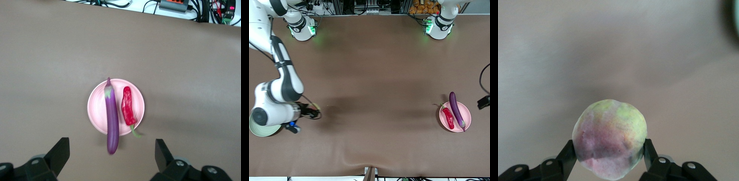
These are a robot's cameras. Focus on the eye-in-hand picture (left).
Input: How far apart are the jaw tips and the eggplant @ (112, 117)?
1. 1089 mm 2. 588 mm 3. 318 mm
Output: 3
